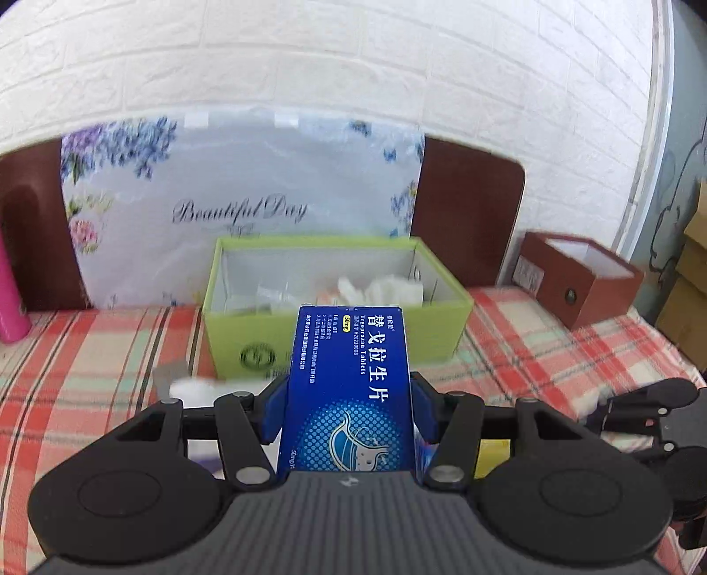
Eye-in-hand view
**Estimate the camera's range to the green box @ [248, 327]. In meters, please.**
Depth: 0.288 m.

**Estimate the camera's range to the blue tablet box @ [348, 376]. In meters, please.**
Depth: 0.133 m.

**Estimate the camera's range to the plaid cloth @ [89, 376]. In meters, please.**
Depth: 0.280 m.

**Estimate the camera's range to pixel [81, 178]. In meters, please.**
Depth: 0.286 m.

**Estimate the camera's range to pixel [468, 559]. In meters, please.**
Depth: 0.037 m.

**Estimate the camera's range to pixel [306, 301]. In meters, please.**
Depth: 0.455 m.

